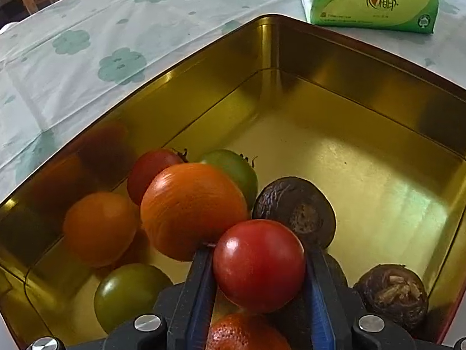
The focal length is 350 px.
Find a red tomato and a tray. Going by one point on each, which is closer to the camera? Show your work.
Red tomato: at (260, 257), depth ≈ 10.2 cm
Tray: at (403, 151), depth ≈ 20.7 cm
Comparison: 10.2 < 20.7
Closer: red tomato
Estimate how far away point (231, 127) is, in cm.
22.3
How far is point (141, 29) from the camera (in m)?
0.32
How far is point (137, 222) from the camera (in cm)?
16.9
